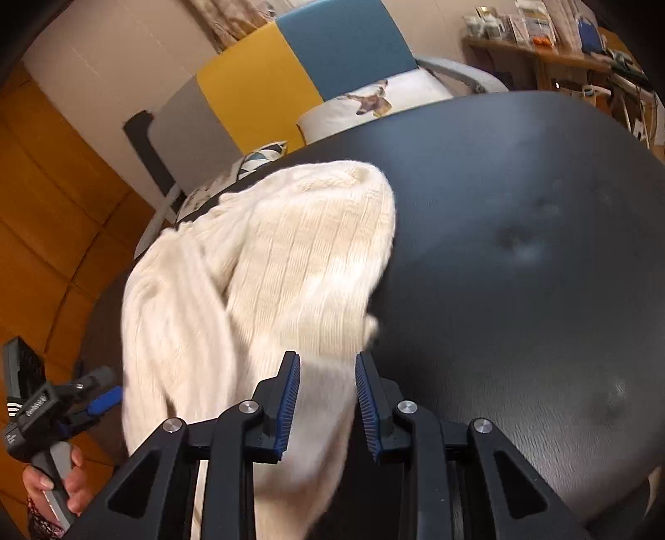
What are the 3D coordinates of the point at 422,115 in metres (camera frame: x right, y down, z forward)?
(0.133, -0.244, 0.283)

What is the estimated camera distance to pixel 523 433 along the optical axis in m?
0.083

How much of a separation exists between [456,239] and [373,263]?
6.5 cm

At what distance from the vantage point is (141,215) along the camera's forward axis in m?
1.232

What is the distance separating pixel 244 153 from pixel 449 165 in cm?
89.1

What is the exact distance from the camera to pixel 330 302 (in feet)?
0.509

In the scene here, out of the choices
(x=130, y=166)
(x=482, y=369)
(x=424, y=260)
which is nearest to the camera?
(x=482, y=369)

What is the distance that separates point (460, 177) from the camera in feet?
0.631

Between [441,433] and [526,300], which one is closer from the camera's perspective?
[441,433]

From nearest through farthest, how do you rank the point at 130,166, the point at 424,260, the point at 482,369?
the point at 482,369, the point at 424,260, the point at 130,166

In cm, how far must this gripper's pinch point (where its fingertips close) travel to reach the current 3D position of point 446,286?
8.5

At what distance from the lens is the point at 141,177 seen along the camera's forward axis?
3.586 ft

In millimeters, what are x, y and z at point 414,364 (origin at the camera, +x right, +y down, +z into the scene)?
(49, 43, 134)

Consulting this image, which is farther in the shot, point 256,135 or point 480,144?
point 256,135

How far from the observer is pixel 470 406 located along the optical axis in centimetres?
10.6

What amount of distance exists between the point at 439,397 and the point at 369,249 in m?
0.106

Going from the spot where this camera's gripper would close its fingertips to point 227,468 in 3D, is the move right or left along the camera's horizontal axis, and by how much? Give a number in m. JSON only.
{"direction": "left", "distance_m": 0.027}

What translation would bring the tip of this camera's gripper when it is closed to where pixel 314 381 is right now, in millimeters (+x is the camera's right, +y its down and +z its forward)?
(-9, 16, 8)

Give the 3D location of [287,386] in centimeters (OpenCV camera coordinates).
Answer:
(-1.6, 3.9, 9.4)

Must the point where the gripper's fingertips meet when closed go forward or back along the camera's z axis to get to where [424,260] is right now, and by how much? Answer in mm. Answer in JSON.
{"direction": "forward", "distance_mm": 38}

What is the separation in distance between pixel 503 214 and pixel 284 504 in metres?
0.244

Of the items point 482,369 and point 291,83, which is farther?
point 291,83

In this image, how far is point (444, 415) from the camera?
0.111 metres

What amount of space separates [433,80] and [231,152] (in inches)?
30.34

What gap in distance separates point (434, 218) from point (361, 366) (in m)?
0.135

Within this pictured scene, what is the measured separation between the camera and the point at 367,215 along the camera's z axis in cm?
18.6

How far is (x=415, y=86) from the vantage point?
0.518 meters
